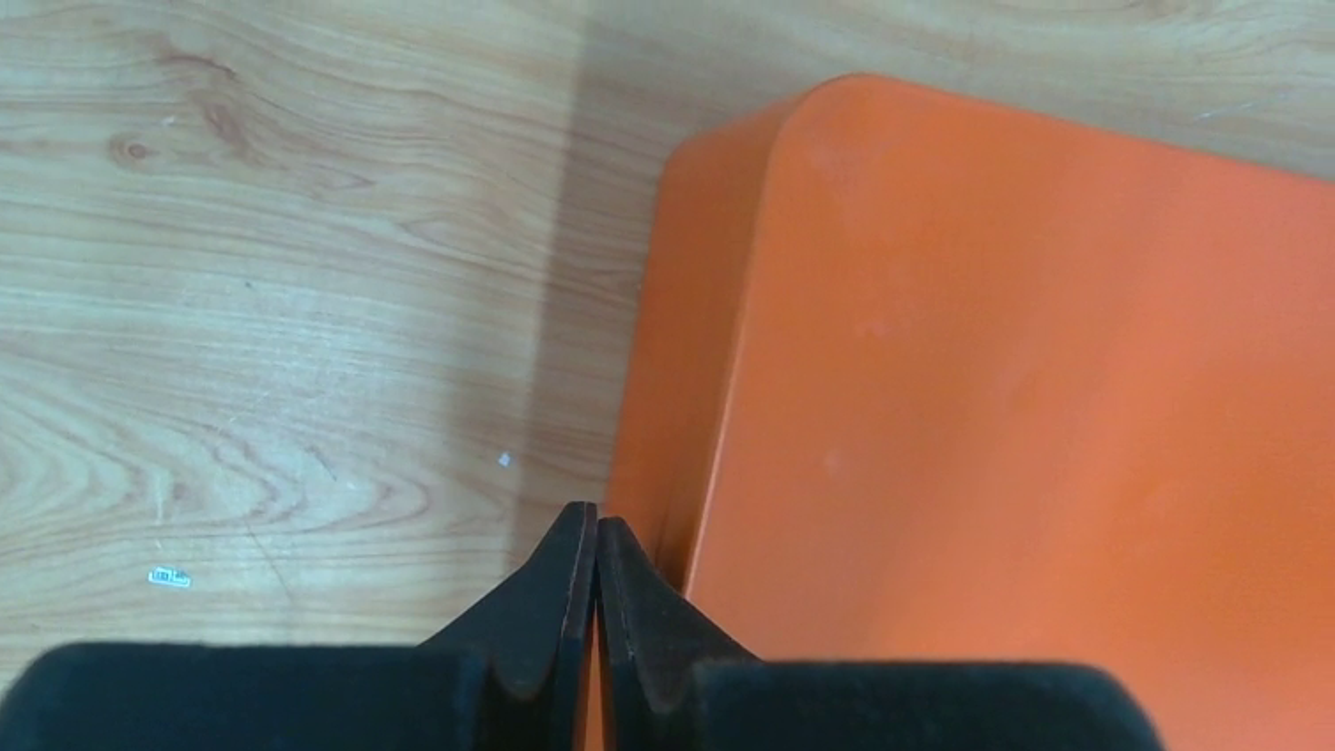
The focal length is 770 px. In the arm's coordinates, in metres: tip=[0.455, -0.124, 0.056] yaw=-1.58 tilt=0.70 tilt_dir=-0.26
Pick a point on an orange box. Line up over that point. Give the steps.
Orange box: pixel (978, 438)
Going straight down, the gripper lands at: (563, 475)
Gap right in the image: about 0.063 m
Gap up in the image: about 0.022 m
Image right, in the arm's axes = (cos(yaw), sin(yaw)) = (cos(-1.58), sin(-1.58)) = (-0.009, -1.000)
Image up, in the arm's axes = (-sin(yaw), cos(yaw)) = (1.000, -0.009)
Move = gap right * image right + gap up * image up = 0.063 * (-0.009, -1.000) + 0.022 * (1.000, -0.009) = (0.021, -0.063) m
Target = tip + move = (0.455, -0.124) + (0.021, -0.063) = (0.476, -0.187) m
Distance to move = sqrt(0.021^2 + (-0.063)^2) = 0.066 m
Already lined up (within 0.02 m)? 0.066 >= 0.02, so no
